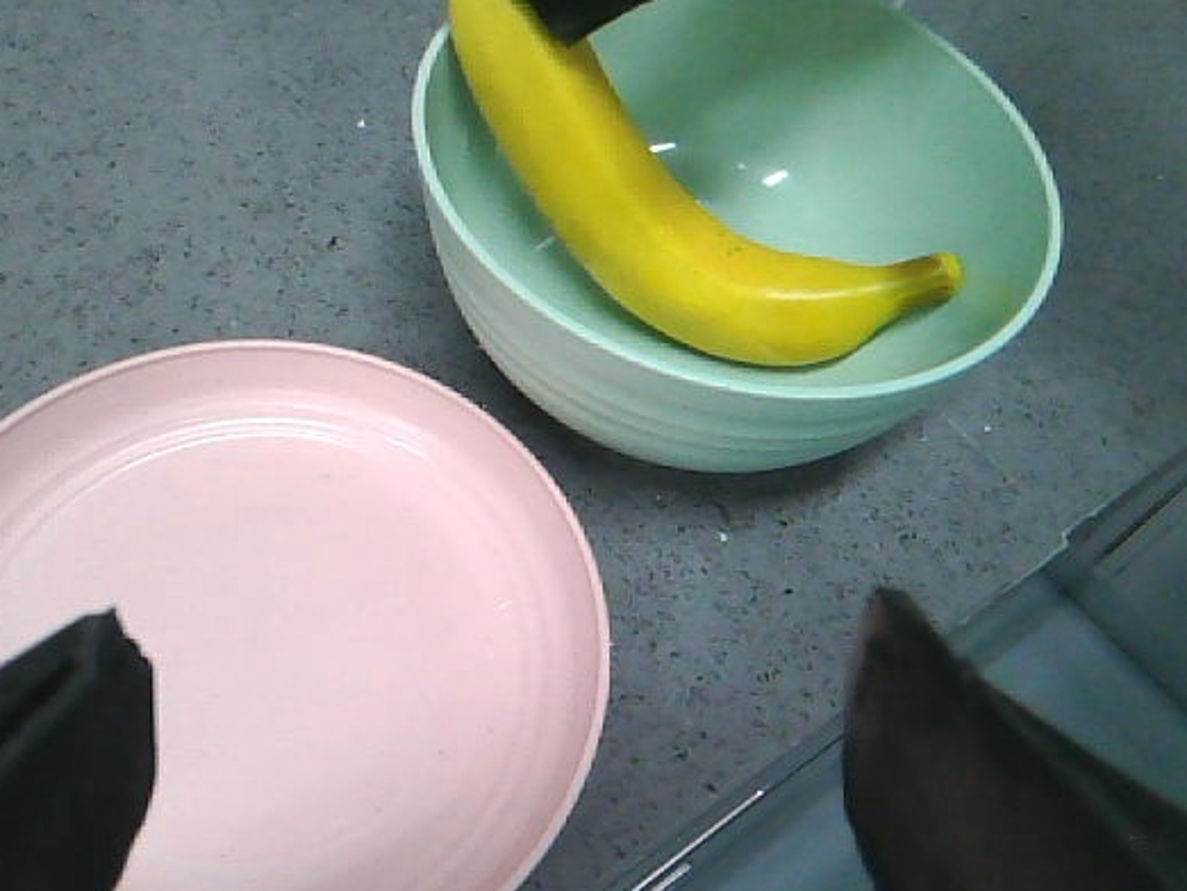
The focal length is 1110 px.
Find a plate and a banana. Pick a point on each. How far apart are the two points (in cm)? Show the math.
Plate: pixel (351, 576), depth ≈ 33.8 cm
Banana: pixel (744, 301), depth ≈ 34.9 cm
Offset in the image plane ≈ 14.8 cm
Depth offset = 34.9 − 33.8 = 1.1 cm
Straight-line distance = √(offset in the image plane² + depth offset²) = √(14.8² + 1.1²) = 14.8 cm
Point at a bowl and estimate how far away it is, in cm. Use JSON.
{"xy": [831, 126], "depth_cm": 40.4}
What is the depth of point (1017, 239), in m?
0.34
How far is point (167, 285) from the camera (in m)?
0.40
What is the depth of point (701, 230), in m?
0.35
